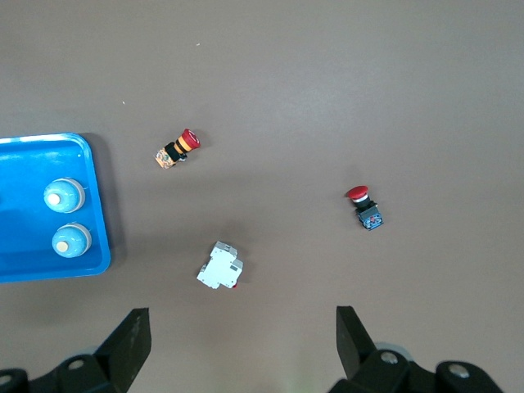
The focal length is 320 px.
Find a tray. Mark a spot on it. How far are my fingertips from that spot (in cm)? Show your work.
Where the fingertips would meet: at (243, 313), depth ≈ 16.4 cm
Tray: at (33, 161), depth ≈ 58.2 cm
Forward = object depth - fingertip depth = 58.2 - 16.4 = 41.8 cm
Right of the fingertips ≈ -41.6 cm
Down from the fingertips ≈ -12.7 cm
Straight-line distance = √(forward² + right² + down²) = √(41.8² + (-41.6)² + (-12.7)²) = 60.3 cm
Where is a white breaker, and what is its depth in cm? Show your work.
Position in the image: (223, 269)
Edges: (211, 288), (234, 248)
Apparent span = √((234 - 211)² + (288 - 248)²) = 46 px
Real span ≈ 8.6 cm
Distance = focal length × real span / apparent span = 320 × 8.6 / 46 = 59.8 cm
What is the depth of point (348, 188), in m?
0.59
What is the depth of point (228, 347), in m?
0.66
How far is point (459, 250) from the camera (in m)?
0.62
